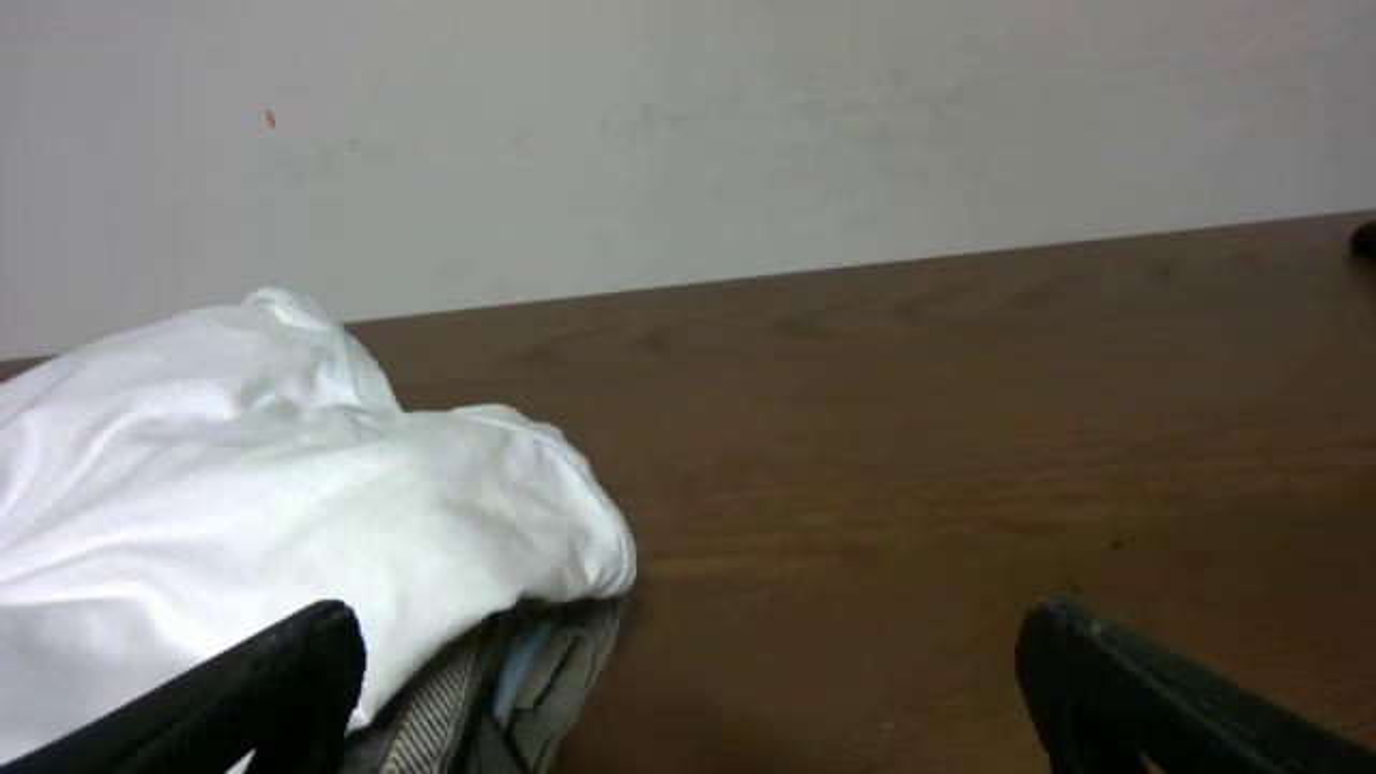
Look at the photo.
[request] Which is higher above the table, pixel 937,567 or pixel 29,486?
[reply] pixel 29,486
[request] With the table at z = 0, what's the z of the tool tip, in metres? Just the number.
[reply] 0.169
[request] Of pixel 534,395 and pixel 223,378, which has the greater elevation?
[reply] pixel 223,378
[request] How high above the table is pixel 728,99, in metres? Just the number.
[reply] 0.152
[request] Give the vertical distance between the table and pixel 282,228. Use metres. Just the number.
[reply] 0.083
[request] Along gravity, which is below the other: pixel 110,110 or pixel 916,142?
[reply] pixel 916,142
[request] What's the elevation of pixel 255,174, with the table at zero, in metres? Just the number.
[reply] 0.126
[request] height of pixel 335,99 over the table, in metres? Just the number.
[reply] 0.175
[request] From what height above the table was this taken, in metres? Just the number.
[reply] 0.247
